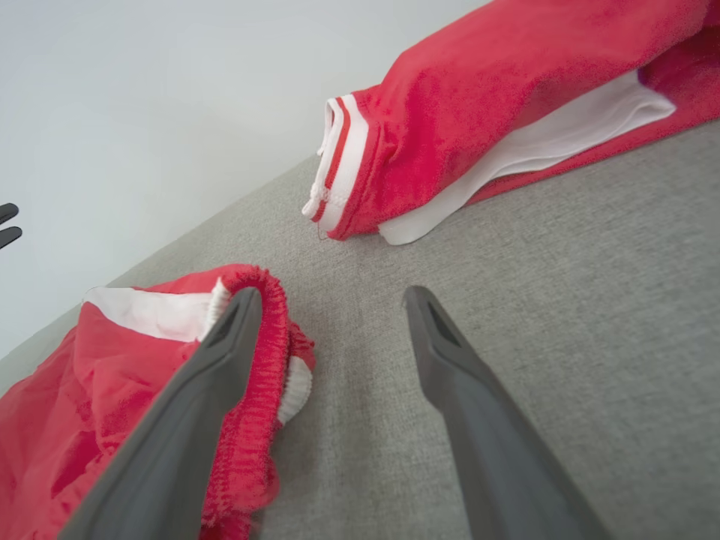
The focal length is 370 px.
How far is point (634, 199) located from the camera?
0.466ft

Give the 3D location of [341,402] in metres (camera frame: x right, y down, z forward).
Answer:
(-0.008, 0.054, 0.153)

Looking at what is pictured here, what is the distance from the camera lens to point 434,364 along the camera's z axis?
8.7 cm

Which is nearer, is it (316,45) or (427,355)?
(427,355)

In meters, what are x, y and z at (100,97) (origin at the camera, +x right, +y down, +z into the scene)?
(-0.275, -0.184, 0.360)

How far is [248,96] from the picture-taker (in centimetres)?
38.0

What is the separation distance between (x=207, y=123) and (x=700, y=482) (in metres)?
0.446

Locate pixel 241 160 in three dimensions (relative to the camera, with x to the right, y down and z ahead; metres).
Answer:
(-0.141, -0.132, 0.429)

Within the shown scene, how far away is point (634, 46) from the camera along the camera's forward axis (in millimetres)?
130

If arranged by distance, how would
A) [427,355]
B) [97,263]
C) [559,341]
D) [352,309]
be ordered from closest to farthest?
[427,355] → [559,341] → [352,309] → [97,263]

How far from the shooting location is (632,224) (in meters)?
0.137

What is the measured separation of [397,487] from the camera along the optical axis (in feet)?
0.413

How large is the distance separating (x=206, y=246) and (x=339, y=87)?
0.710 feet

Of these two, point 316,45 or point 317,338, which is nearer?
point 317,338

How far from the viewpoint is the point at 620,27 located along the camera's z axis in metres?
0.134

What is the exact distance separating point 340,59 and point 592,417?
14.62 inches

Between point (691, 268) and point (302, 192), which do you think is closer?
point (691, 268)

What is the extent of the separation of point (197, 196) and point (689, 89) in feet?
1.489

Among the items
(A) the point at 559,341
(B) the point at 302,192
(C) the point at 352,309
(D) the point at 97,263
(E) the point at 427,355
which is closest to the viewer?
(E) the point at 427,355

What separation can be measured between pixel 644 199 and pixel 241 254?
22.8 centimetres

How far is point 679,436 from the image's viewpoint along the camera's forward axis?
102mm

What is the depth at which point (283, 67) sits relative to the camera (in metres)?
0.367

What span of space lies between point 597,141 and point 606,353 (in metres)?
0.085
